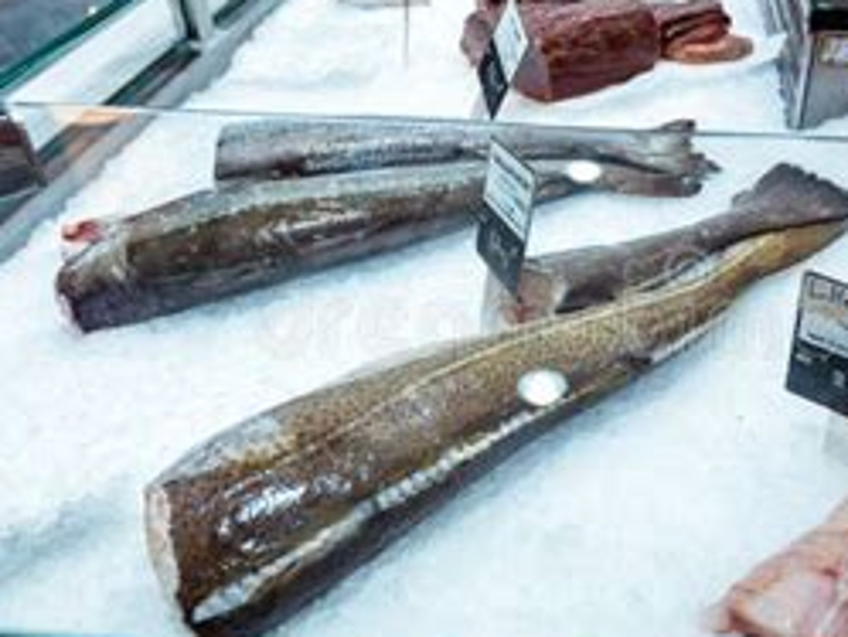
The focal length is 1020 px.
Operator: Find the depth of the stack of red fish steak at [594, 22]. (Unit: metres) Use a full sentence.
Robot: In camera coordinates, the stack of red fish steak at [594, 22] has a depth of 0.94 meters.
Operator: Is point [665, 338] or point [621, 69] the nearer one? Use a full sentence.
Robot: Measured from the camera, the closer of point [665, 338] and point [621, 69] is point [665, 338].
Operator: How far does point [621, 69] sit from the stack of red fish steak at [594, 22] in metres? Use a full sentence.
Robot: The distance from the stack of red fish steak at [594, 22] to point [621, 69] is 0.06 meters.
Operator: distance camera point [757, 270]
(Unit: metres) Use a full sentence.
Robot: In this image, the depth of point [757, 270] is roughly 0.67 meters.
